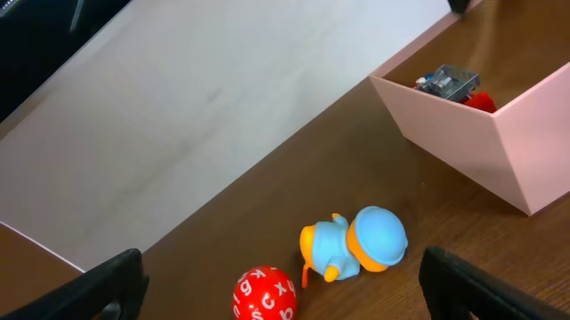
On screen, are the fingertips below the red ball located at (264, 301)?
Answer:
No
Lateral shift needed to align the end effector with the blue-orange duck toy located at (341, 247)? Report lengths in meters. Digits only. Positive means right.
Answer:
+0.054
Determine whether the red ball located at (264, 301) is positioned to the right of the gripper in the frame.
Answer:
No
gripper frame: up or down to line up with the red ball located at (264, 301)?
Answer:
down
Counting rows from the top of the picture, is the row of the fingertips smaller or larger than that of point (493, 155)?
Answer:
Larger
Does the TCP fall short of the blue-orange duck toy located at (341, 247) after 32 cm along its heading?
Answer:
No
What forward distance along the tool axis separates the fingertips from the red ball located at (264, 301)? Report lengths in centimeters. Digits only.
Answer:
10.7
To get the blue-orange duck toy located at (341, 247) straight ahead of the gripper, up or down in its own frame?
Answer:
down
